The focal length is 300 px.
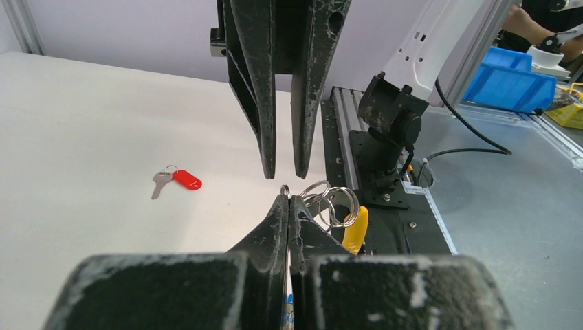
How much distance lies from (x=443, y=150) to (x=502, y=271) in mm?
277

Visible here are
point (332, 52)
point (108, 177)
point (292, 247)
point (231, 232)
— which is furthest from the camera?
point (108, 177)

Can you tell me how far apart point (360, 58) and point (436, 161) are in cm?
31.2

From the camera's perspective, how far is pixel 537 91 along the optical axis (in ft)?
2.568

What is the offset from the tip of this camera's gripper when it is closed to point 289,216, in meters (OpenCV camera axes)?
(0.001, 0.002, -0.035)

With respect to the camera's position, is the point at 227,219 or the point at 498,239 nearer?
the point at 227,219

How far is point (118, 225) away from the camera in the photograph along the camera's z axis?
0.348 m

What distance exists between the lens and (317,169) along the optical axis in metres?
0.494

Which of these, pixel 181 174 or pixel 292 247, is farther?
pixel 181 174

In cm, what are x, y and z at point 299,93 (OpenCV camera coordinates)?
(0.3, -3.9, 15.6)

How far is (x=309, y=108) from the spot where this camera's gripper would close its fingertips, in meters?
0.049

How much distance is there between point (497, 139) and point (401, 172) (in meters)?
0.351

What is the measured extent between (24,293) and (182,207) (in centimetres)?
16.6

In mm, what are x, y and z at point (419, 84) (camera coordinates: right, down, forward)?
(163, -107, 382)

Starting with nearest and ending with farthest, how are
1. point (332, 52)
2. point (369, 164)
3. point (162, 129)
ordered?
point (332, 52) < point (369, 164) < point (162, 129)

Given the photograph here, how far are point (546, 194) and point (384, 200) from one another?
0.331 m

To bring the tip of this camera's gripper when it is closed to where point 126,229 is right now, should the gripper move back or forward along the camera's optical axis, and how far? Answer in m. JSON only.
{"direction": "forward", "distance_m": 0.197}

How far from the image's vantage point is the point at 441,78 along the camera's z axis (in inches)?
28.43

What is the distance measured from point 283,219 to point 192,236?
0.908 ft

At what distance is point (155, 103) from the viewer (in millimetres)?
574

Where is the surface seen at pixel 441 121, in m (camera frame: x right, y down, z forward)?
(0.347, -0.109, 0.697)

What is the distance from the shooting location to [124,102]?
0.560 meters

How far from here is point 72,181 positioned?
390 mm

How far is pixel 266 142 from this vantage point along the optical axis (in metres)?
0.155

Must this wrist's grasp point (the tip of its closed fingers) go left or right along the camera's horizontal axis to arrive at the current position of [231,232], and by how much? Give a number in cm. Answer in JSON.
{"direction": "left", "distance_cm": 7.5}

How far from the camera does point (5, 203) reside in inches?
13.70

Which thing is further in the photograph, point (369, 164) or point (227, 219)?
point (369, 164)
